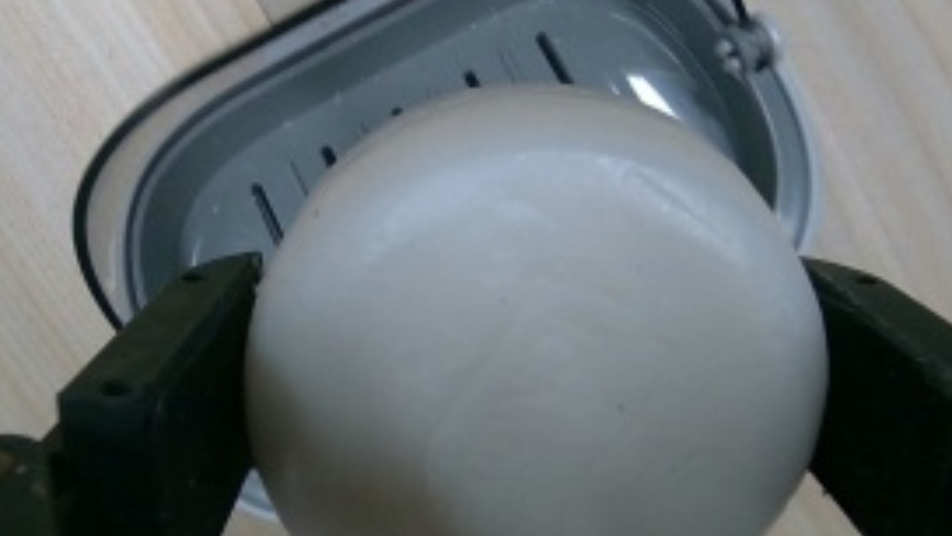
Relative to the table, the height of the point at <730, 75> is 0mm.
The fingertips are 73mm off the table.
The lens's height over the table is 182mm.
